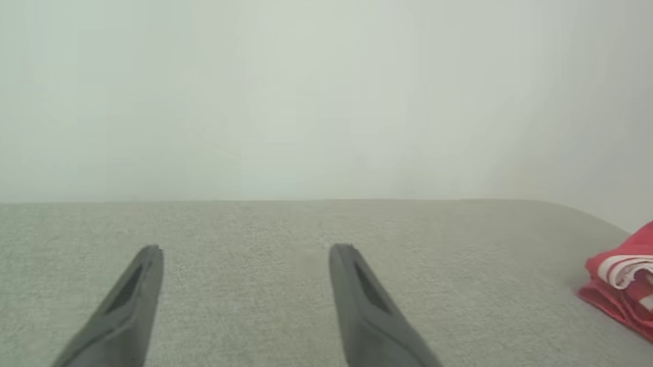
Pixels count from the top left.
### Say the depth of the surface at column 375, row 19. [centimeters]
56.0 centimetres.

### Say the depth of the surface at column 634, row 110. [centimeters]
91.1 centimetres.

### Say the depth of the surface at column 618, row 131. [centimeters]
91.2 centimetres.

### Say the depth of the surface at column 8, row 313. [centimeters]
16.1 centimetres.

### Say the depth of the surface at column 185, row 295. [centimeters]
20.9 centimetres.

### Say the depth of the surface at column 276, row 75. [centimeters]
51.8 centimetres.

